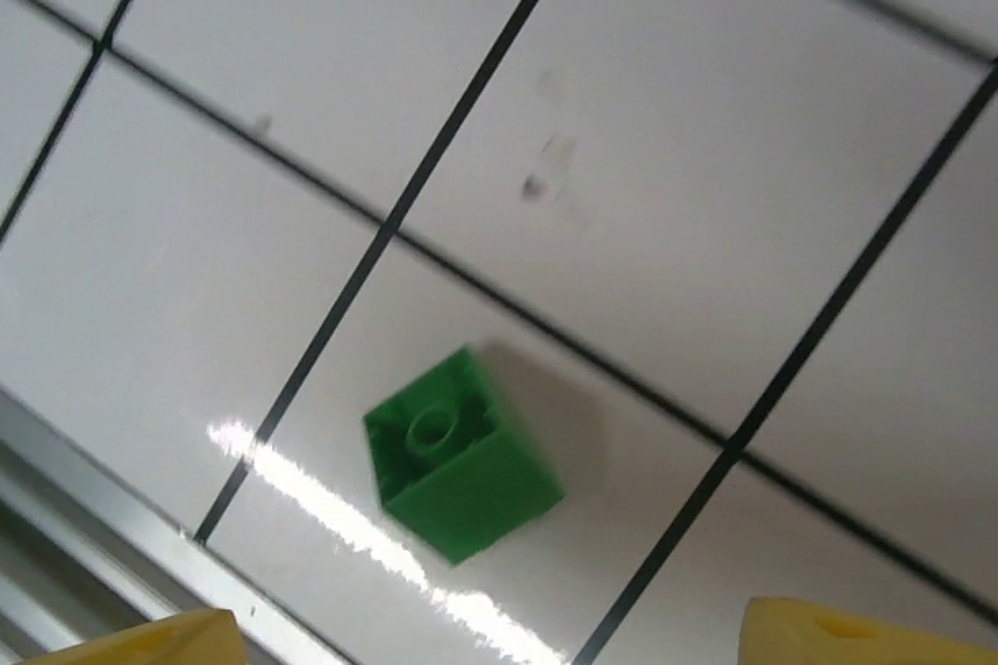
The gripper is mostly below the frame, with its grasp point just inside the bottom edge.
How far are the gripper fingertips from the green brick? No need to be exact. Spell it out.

Five centimetres.

